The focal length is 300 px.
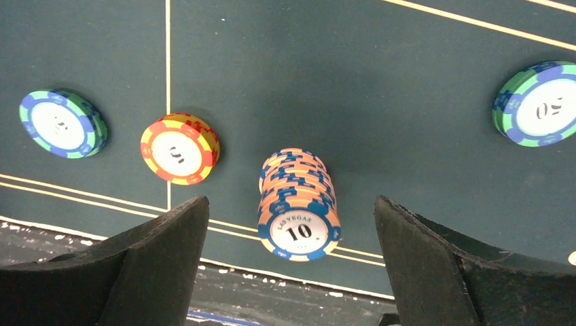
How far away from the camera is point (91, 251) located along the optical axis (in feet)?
0.27

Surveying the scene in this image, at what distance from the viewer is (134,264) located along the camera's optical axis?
80 millimetres

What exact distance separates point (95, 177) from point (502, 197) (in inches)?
10.02

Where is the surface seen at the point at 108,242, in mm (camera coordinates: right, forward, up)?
(-55, 87, -22)

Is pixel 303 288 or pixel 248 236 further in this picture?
pixel 303 288

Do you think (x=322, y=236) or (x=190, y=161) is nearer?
(x=322, y=236)

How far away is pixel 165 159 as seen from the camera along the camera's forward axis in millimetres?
162

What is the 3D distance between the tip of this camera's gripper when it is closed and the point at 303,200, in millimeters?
22

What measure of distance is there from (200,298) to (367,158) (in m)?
0.18

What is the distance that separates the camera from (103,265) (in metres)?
0.07

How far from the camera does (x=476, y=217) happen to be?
0.18m

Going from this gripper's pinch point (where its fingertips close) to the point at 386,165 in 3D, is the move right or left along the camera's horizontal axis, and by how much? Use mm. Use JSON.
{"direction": "right", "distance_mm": 55}

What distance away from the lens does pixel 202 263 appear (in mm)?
227

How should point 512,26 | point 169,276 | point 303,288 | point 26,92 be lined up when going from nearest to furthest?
point 169,276 < point 512,26 < point 26,92 < point 303,288

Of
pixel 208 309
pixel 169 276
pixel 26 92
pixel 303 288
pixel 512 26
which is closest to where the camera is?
pixel 169 276

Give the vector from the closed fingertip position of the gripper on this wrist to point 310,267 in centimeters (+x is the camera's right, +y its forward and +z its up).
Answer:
(1.5, 7.1, -4.8)

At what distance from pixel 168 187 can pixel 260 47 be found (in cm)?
10.7

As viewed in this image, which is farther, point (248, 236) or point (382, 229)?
point (248, 236)

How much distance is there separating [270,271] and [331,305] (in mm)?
60

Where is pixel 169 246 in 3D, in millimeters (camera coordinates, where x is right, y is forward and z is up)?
(-43, 102, -28)

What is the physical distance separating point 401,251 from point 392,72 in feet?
0.28

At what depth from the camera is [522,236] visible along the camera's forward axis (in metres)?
0.19

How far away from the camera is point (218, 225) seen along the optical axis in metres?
0.20

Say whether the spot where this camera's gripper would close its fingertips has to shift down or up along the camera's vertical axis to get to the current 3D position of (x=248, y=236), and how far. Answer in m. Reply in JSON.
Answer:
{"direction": "down", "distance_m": 0.022}

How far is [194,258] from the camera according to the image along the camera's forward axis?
12.8cm

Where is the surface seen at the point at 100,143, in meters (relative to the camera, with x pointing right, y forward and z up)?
(-0.111, 0.168, 0.013)

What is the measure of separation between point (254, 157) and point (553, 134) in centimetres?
15.3
